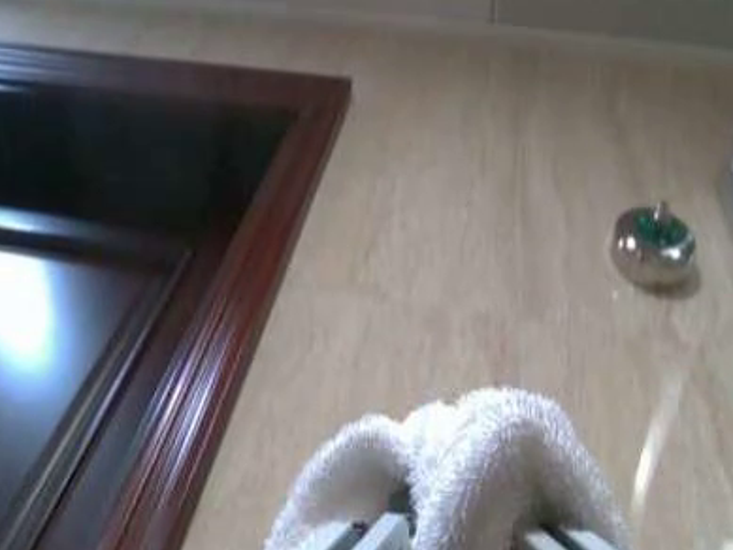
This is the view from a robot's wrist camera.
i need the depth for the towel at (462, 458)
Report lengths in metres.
0.170
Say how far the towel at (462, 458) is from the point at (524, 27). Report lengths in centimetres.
96.9
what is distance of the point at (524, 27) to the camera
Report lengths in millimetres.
1039
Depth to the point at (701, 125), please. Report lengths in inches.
34.4
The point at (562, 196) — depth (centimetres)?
75.7
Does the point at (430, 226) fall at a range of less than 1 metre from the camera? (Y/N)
Y
